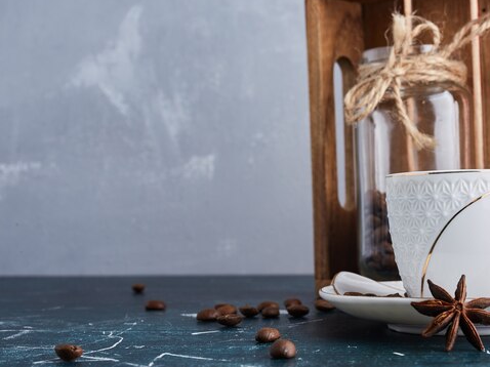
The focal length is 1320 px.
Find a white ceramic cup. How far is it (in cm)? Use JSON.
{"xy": [472, 229], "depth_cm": 57.9}
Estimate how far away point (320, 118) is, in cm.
73.0
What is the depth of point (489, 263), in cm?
58.1
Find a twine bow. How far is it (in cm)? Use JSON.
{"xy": [411, 70], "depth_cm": 69.3}
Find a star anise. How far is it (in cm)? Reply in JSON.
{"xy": [456, 314], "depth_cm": 55.7}
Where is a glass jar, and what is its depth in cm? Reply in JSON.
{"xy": [405, 156], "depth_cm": 72.4}
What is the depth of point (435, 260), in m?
0.586
